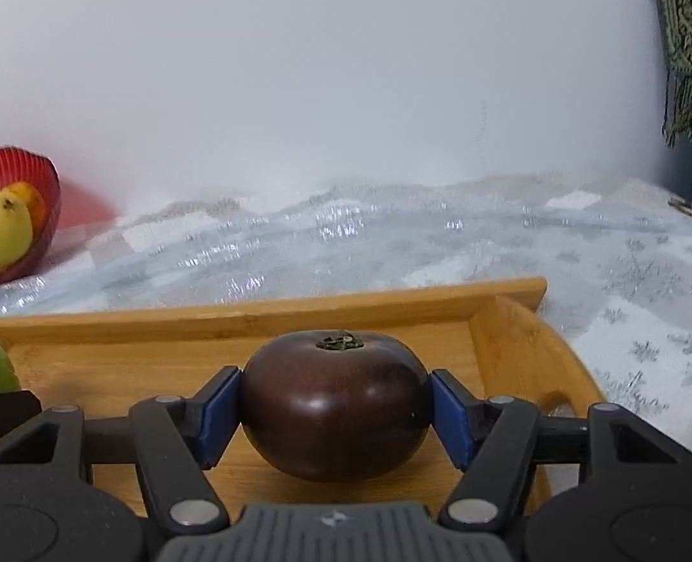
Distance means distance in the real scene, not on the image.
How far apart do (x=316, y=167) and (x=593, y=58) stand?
1.172ft

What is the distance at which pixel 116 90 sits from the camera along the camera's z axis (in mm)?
484

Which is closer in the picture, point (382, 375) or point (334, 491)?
point (382, 375)

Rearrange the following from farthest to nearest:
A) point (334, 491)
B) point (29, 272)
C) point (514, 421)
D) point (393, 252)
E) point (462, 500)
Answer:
point (29, 272), point (393, 252), point (334, 491), point (514, 421), point (462, 500)

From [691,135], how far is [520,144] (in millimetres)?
207

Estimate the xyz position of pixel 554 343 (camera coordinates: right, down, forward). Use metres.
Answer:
(0.086, 0.027, 0.184)

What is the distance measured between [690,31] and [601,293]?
37.0cm

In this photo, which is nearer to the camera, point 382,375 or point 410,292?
point 382,375

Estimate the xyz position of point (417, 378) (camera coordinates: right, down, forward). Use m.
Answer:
(0.020, 0.028, 0.132)

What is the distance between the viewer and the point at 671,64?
15.88 inches

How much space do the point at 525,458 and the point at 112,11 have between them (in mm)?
574

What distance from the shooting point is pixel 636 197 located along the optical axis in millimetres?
410

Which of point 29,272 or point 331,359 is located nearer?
point 331,359

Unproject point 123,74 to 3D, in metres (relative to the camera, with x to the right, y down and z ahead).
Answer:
(-0.259, -0.238, 0.474)

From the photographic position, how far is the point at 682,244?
1.025 ft

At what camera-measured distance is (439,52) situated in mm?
467

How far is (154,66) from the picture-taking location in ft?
1.547

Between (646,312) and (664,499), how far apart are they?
9.39 inches

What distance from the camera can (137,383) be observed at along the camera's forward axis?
0.779ft

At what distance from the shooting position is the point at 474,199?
41.6 centimetres

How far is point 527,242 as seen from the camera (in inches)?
13.40

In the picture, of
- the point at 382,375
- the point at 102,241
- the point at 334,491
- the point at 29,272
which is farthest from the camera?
the point at 102,241
